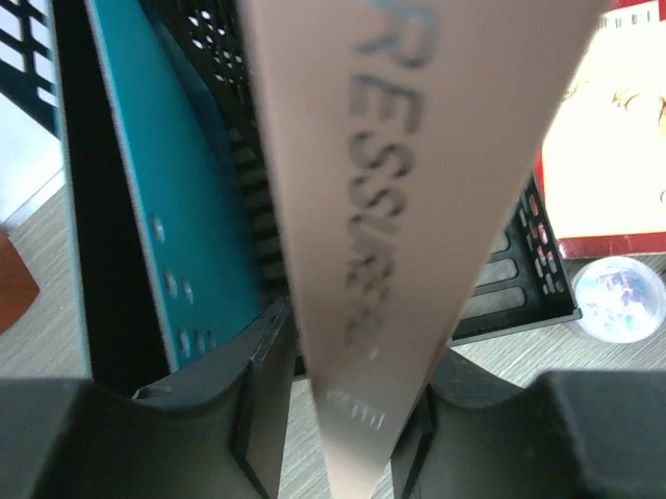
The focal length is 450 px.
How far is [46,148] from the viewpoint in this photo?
0.469 meters

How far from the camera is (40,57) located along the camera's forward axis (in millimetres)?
235

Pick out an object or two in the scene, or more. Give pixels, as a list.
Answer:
- teal folder (172, 208)

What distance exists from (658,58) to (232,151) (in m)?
0.355

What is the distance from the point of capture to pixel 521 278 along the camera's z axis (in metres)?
0.367

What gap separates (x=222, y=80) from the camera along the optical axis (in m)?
0.308

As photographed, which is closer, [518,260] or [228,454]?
[228,454]

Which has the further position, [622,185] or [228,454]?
[622,185]

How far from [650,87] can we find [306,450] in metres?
0.399

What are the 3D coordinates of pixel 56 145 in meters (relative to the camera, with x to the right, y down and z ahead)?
(-0.289, -0.110, 0.473)

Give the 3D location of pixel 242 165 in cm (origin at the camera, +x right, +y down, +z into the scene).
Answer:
(-8.6, -8.0, 43.1)

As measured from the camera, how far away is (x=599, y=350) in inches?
13.73

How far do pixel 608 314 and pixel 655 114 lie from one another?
0.509ft

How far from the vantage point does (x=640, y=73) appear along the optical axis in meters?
0.330

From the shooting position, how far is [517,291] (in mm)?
368

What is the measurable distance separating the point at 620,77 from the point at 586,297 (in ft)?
0.564

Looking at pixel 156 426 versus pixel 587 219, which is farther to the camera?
pixel 587 219

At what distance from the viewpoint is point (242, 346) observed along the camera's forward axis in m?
0.098
